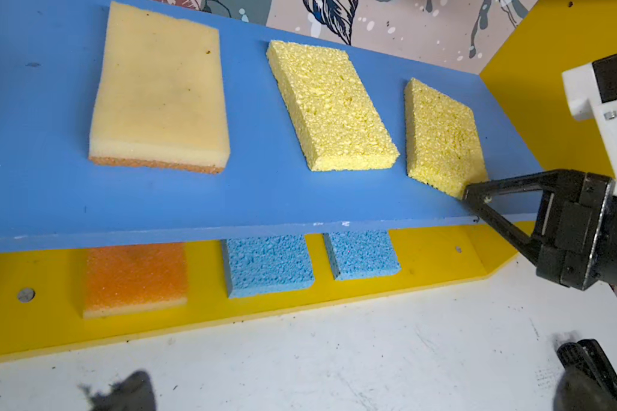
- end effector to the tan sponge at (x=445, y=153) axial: 25.7cm
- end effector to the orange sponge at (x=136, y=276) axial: 17.2cm
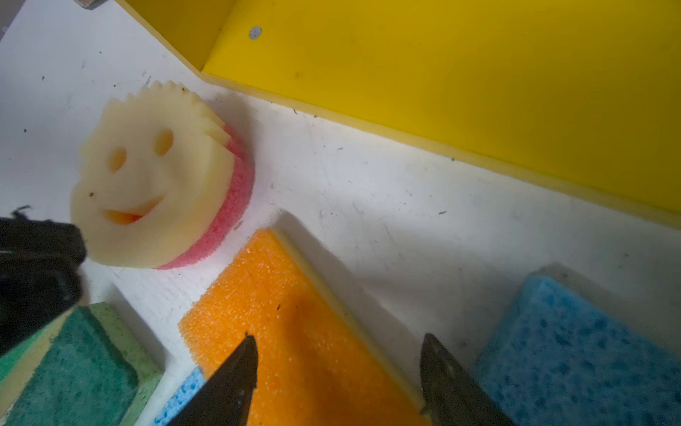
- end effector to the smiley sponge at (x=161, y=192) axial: 5.6cm
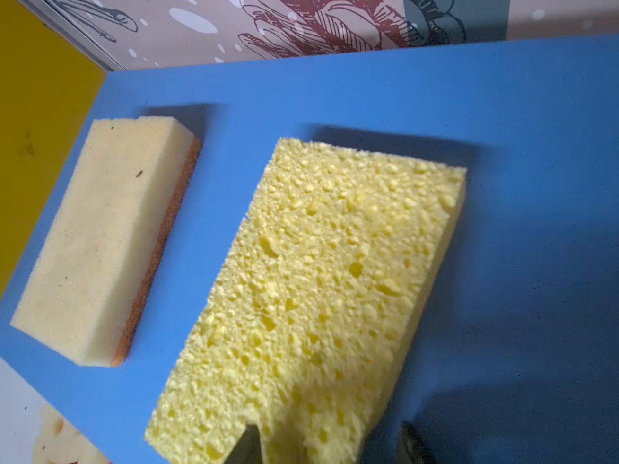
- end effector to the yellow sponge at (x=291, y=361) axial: 1.1cm
